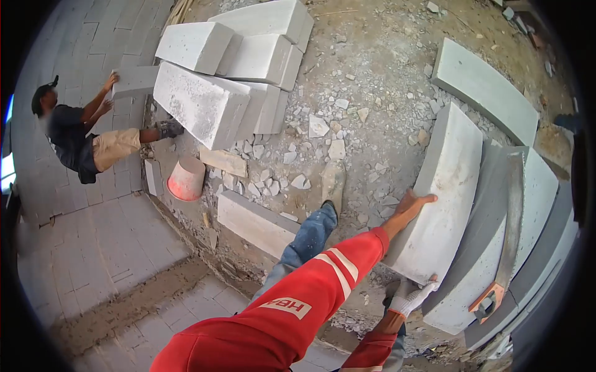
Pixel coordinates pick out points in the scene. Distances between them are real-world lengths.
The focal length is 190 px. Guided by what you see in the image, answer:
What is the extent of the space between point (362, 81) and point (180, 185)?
1.172 metres

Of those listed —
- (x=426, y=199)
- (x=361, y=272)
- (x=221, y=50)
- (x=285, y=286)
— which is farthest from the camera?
(x=221, y=50)

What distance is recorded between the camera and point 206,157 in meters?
1.186

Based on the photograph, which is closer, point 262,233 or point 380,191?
point 380,191

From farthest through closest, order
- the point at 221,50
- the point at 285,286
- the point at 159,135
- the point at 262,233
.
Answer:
the point at 159,135
the point at 262,233
the point at 221,50
the point at 285,286

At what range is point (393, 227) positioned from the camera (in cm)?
39.2

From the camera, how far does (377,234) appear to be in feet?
1.221

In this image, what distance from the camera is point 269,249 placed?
0.947 meters

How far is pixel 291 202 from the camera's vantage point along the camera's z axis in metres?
0.957

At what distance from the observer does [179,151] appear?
1.362 meters

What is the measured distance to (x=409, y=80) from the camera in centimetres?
61.0

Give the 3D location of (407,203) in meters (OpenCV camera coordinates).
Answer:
(0.286, 0.064, 0.421)

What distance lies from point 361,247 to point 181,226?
5.586 ft

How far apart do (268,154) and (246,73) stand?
42.4 cm

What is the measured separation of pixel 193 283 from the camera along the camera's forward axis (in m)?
1.095

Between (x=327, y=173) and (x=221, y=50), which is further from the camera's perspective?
(x=327, y=173)

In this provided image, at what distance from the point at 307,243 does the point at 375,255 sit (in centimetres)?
29.5

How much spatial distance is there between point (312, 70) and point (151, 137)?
109.2 centimetres

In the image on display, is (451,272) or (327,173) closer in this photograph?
(451,272)

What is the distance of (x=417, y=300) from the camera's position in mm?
336

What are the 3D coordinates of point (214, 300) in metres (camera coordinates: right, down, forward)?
(-0.547, 0.840, 1.026)

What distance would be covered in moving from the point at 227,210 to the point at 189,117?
0.623 meters

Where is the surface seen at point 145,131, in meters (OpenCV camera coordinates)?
(-0.973, -0.306, 0.942)
